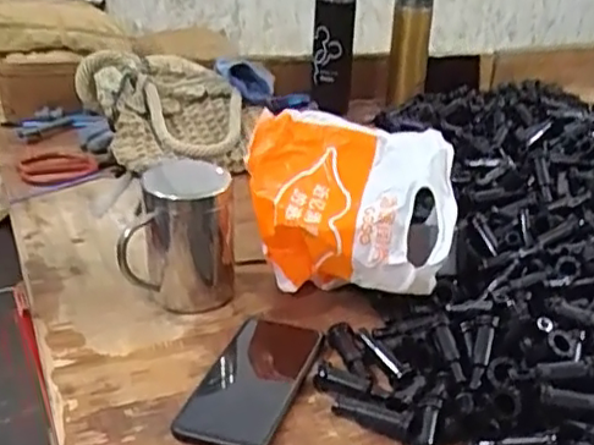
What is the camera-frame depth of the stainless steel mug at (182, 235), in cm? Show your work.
Edges: (175, 158), (175, 312)
Actual span across the view: about 14.5 cm
Apparent span = 312 - 158 = 154 px
Focal length: about 720 px
Distance from the camera = focal length * actual span / apparent span = 720 * 14.5 / 154 = 67.8 cm
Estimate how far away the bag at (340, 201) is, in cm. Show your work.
Edges: (251, 201), (456, 201)
Actual span across the view: about 19.5 cm
Apparent span = 456 - 251 = 205 px
Distance from the camera = focal length * actual span / apparent span = 720 * 19.5 / 205 = 68.5 cm
